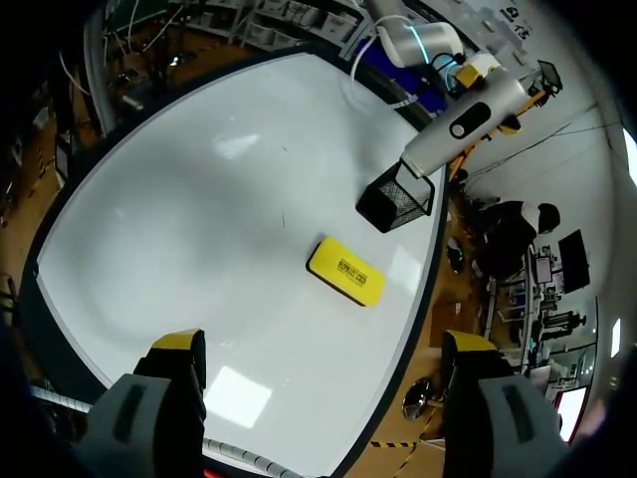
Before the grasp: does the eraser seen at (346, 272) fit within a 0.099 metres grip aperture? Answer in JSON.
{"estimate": true}
